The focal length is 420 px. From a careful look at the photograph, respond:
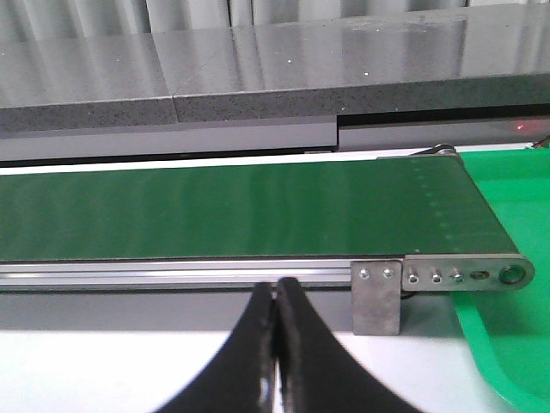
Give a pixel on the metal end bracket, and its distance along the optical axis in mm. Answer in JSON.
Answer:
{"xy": [378, 296], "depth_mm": 296}

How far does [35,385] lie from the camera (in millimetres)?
306

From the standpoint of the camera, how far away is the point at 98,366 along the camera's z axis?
1.035 feet

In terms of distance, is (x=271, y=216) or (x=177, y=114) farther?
(x=177, y=114)

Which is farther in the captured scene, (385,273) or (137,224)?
(137,224)

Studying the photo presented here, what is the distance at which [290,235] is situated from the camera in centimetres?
31.5

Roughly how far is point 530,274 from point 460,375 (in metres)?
0.080

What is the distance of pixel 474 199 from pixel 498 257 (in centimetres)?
7.4

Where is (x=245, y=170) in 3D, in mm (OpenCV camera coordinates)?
(-26, -25, 413)

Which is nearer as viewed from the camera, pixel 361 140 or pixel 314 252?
pixel 314 252

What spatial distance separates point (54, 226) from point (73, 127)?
299 millimetres

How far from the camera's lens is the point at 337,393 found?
65 mm

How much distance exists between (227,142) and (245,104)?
2.77 inches

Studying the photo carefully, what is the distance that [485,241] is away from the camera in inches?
11.29

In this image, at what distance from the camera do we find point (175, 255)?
30.7 centimetres

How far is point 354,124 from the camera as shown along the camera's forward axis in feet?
1.939

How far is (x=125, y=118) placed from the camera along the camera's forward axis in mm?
591

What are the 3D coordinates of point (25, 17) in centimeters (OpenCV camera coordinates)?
(-69.6, -50.3, 120.1)
